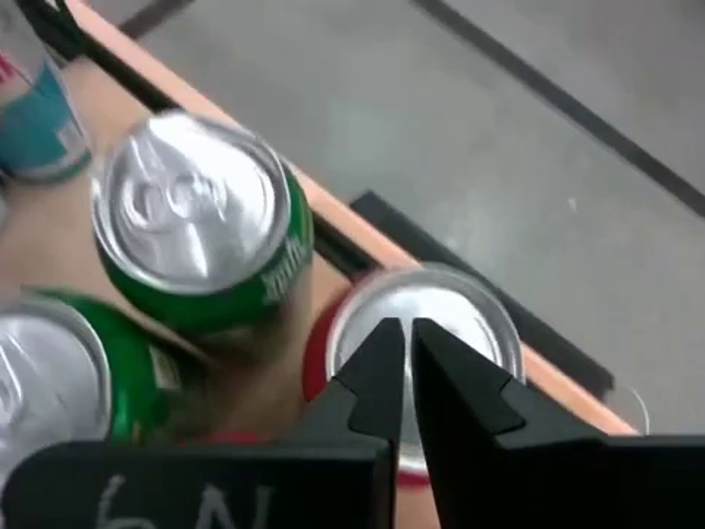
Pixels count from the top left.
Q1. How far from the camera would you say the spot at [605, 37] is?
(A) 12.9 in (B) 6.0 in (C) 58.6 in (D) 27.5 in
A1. (C)

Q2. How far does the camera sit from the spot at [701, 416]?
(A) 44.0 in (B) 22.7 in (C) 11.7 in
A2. (A)

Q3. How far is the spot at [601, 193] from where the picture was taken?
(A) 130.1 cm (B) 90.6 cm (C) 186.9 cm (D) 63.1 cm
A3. (A)

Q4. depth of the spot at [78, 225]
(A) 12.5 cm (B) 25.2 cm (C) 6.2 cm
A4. (B)

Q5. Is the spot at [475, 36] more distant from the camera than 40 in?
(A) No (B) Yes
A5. (B)

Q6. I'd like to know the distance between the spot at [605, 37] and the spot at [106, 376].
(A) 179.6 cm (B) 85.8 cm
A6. (A)

